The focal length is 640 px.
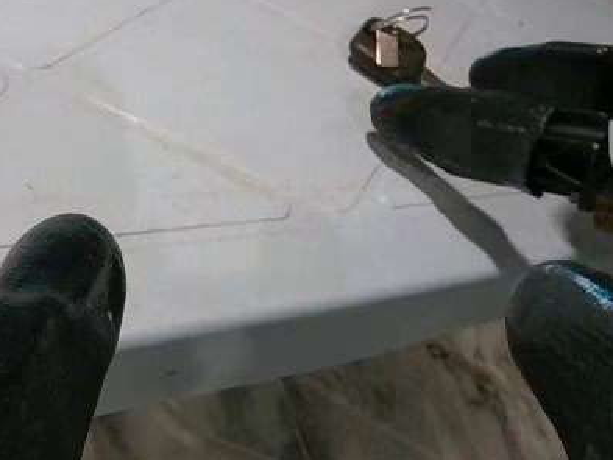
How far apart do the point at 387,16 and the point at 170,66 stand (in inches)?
5.18

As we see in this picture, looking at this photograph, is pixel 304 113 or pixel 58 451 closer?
pixel 58 451

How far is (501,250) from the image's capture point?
0.22m

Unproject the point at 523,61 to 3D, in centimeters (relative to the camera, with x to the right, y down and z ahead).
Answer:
(7.9, -6.1, 23.5)

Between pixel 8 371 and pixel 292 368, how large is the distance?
0.13 metres

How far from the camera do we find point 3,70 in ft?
0.62

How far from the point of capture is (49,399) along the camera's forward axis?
0.226 feet

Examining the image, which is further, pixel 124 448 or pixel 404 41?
pixel 124 448

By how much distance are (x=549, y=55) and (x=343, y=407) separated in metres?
0.83

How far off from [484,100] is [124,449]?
0.79 metres

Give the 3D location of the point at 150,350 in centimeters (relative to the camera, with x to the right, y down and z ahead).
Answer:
(-3.8, 2.9, 15.1)

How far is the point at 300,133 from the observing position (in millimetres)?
223

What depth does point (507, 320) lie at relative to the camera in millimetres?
104

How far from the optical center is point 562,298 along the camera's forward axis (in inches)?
3.51

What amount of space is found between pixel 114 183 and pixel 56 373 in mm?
113

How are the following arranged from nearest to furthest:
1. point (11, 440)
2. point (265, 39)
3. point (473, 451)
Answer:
1. point (11, 440)
2. point (265, 39)
3. point (473, 451)

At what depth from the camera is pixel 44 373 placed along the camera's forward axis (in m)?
0.07

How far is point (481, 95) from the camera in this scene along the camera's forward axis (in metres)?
0.20

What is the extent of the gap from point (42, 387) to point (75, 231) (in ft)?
0.10

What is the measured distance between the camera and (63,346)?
73mm

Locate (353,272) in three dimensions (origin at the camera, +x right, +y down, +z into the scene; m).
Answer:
(0.014, 0.013, 0.187)

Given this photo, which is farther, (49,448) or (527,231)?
(527,231)

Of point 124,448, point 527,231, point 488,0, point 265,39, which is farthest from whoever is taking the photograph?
point 124,448
